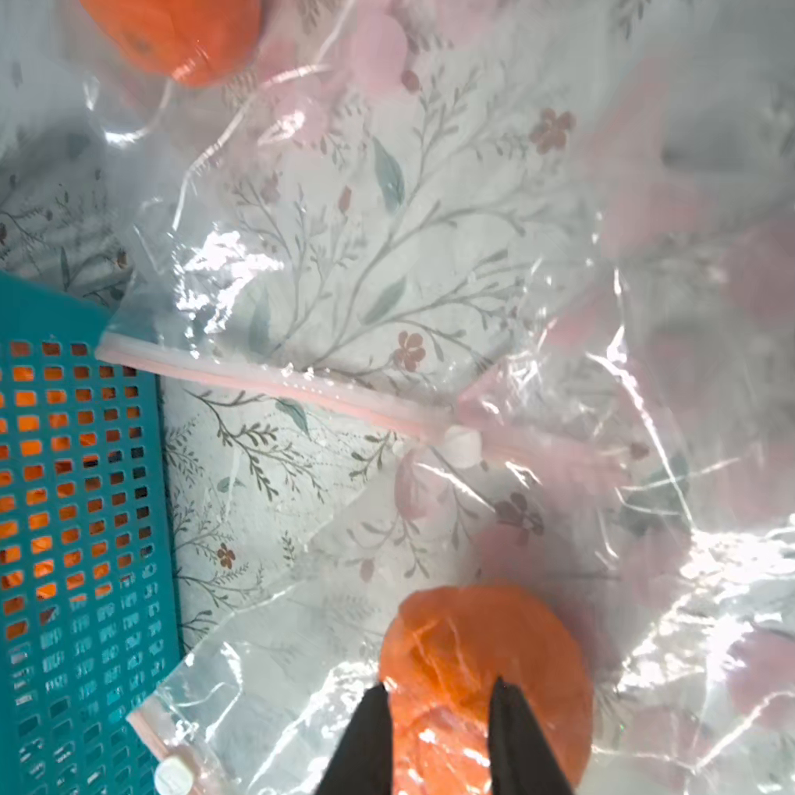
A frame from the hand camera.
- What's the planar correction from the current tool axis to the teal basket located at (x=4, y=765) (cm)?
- Go 19.2 centimetres to the left and 13.9 centimetres down.
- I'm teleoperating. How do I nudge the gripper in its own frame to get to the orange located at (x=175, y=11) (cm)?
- Using the gripper's own axes, the move from the fingertips to the orange located at (x=175, y=11) is 10.7 centimetres to the left, 12.9 centimetres up and 18.4 centimetres forward.
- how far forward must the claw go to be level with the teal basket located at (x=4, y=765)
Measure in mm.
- 75 millimetres or so.
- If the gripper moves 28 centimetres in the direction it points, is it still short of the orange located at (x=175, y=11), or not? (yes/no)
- No.
